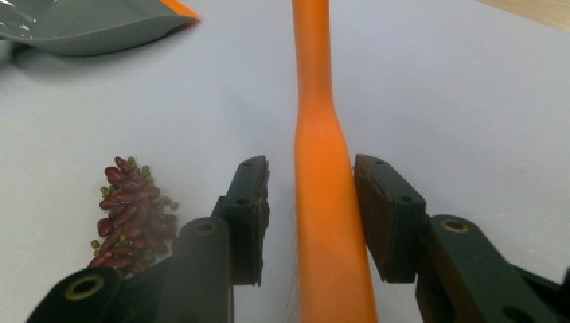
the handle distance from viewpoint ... 10.5 cm
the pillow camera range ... no pillow in view
